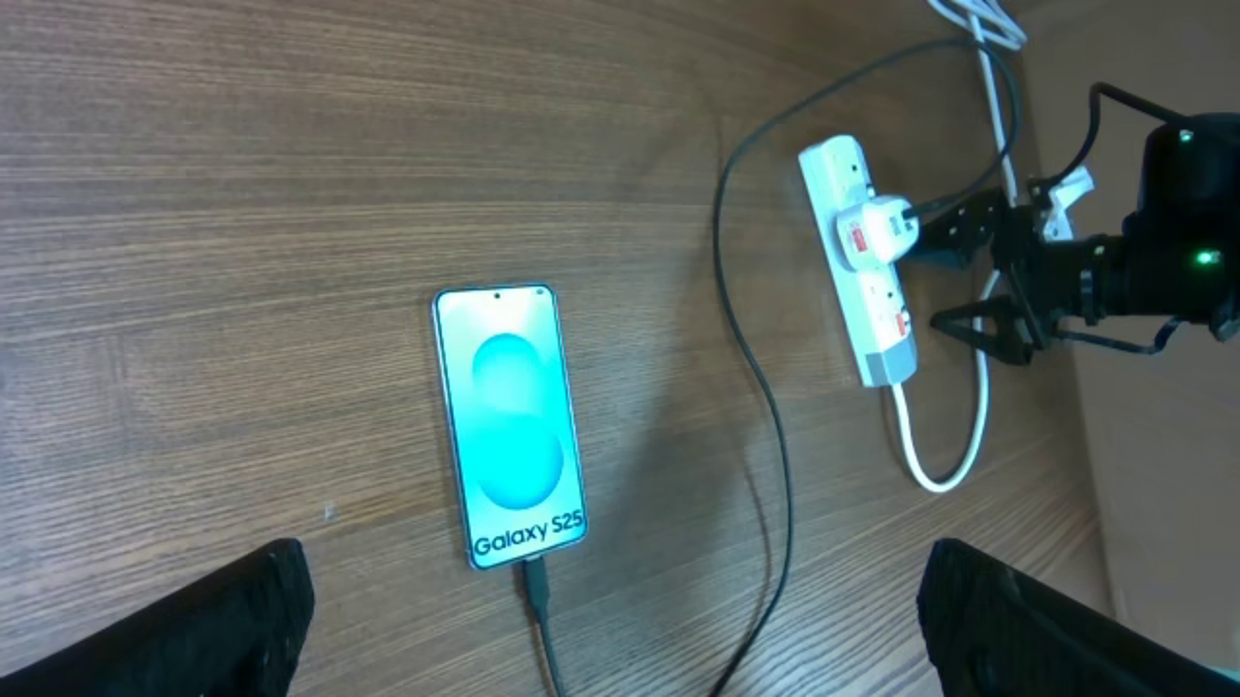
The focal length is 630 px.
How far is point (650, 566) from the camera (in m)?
0.385
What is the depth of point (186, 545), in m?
0.258
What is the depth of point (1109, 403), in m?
0.745
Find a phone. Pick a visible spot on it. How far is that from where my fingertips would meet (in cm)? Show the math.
Where the fingertips would meet: at (615, 572), depth ≈ 9.5 cm
Phone: at (496, 322), depth ≈ 33.5 cm
Forward = object depth - fingertip depth = 33.5 - 9.5 = 24.0 cm
Right of the fingertips ≈ -6.5 cm
Down from the fingertips ≈ -4.9 cm
Straight-line distance = √(forward² + right² + down²) = √(24.0² + (-6.5)² + (-4.9)²) = 25.3 cm
